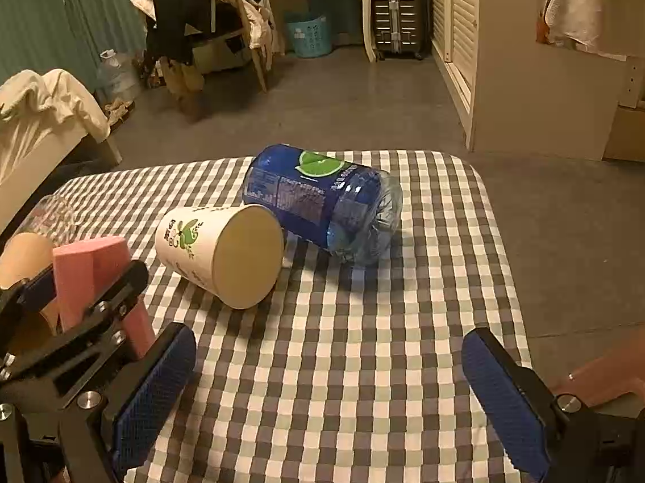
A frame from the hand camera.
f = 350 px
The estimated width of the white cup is 0.06 m.
